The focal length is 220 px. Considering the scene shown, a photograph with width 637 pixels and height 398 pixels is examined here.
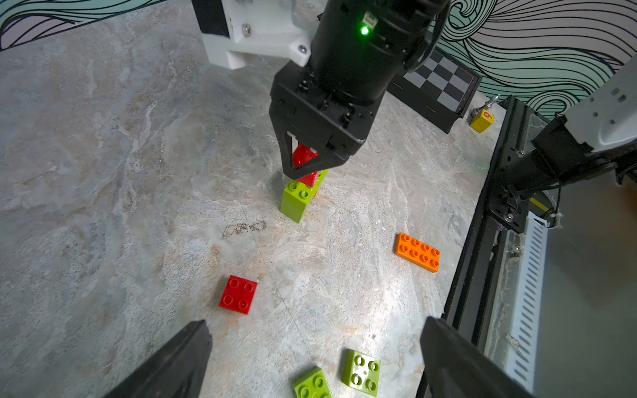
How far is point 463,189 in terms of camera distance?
40.8 centimetres

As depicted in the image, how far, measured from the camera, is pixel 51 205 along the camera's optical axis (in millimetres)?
257

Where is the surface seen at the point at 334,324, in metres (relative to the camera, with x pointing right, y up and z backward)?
(0.024, -0.136, -0.267)

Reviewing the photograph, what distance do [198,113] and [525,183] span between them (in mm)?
571

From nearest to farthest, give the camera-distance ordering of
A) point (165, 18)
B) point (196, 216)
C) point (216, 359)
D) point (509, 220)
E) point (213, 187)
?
point (216, 359)
point (196, 216)
point (213, 187)
point (509, 220)
point (165, 18)

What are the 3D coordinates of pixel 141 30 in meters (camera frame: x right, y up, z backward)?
(-0.312, 0.291, -0.403)

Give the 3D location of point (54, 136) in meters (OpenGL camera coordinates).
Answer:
(-0.339, 0.081, -0.290)

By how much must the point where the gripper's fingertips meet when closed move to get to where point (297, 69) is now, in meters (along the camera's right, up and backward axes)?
(-0.011, 0.133, -0.052)

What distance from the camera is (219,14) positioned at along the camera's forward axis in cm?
15.1

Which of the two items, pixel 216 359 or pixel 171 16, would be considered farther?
pixel 171 16

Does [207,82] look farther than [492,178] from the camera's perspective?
No

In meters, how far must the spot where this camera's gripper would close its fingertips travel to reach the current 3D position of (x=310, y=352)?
0.188

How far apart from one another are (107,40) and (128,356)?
0.458 meters

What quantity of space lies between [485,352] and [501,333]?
3.9 centimetres

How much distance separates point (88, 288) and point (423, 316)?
15.23 inches

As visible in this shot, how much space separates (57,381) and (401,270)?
0.376 m

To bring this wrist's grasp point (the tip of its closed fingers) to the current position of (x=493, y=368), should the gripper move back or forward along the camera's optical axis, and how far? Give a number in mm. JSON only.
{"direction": "back", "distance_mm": 28}

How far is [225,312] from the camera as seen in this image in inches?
9.81

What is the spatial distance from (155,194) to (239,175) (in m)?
0.105

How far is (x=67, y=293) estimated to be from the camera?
0.227m

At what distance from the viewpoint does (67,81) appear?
328 millimetres

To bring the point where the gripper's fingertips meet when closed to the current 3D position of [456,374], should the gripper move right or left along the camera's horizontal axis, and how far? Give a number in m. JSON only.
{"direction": "right", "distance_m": 0.047}

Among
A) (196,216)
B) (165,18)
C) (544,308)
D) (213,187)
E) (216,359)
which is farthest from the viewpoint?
(165,18)

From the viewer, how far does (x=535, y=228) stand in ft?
1.325

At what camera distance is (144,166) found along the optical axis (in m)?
0.298

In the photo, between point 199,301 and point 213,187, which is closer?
point 199,301

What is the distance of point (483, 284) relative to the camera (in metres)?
0.331
